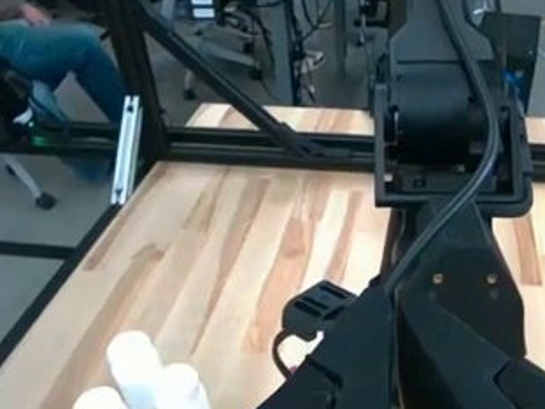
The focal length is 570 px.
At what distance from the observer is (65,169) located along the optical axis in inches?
98.48

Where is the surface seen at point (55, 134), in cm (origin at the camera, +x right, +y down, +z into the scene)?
(-33.6, -11.0, 95.3)

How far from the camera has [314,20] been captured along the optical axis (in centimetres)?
269.3

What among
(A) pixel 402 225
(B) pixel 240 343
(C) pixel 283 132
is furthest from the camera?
(C) pixel 283 132

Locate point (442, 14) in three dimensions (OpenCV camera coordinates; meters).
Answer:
(0.097, -0.107, 0.315)

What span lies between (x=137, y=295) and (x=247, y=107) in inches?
11.85

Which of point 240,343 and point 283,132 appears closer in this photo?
point 240,343

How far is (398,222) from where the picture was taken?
0.319m

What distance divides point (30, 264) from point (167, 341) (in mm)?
1587

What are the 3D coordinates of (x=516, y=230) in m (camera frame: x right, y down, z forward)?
(0.302, 0.032, 0.674)

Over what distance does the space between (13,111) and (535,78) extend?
8.926 ft

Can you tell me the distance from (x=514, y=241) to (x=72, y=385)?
0.507 meters

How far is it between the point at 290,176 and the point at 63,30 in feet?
5.776

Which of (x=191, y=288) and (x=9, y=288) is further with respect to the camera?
(x=9, y=288)

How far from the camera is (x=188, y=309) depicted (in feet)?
2.080

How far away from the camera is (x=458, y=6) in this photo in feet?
1.033

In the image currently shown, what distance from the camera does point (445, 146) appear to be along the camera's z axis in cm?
29.9

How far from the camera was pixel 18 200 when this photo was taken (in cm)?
235.3

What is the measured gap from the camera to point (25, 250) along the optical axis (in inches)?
82.26

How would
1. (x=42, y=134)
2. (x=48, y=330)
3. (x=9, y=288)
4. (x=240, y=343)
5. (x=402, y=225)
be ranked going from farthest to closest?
(x=9, y=288) → (x=42, y=134) → (x=48, y=330) → (x=240, y=343) → (x=402, y=225)

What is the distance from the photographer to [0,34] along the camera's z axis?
2.275 meters

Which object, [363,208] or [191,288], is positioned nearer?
[191,288]

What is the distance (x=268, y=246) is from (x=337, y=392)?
2.097 ft
